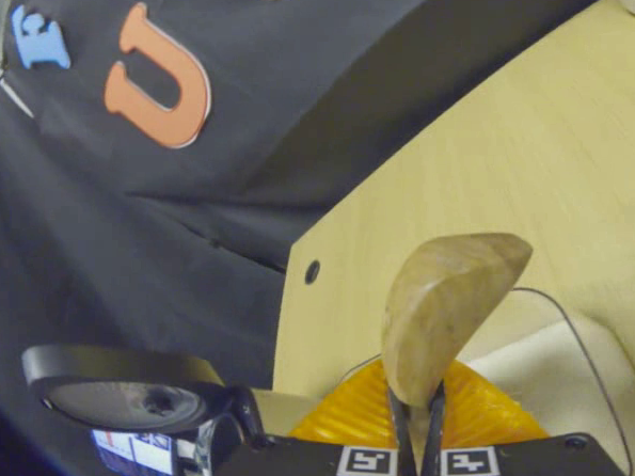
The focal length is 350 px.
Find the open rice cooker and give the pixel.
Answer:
(131, 400)

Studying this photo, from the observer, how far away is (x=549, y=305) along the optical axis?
235 mm

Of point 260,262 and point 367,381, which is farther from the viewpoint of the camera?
point 260,262

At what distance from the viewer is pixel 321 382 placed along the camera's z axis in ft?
1.669

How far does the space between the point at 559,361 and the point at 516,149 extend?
275 millimetres

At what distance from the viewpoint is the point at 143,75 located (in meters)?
0.594

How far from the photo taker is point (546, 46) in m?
0.347

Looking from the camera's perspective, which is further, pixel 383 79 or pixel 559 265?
pixel 383 79

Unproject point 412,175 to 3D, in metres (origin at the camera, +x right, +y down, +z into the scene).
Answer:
(0.146, -0.112, 0.524)

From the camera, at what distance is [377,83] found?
503 millimetres

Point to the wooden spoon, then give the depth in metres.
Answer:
(441, 310), 0.087 metres

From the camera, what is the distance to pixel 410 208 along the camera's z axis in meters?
0.489

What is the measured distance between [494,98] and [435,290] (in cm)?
45.9

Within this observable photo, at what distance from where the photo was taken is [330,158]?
692 millimetres

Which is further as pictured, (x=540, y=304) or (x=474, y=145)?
(x=474, y=145)

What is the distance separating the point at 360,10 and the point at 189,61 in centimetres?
33.4

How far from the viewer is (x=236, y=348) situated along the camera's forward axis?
3.912ft

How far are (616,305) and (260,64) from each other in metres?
0.604

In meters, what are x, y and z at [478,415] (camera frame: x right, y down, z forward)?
(0.045, 0.064, 0.087)
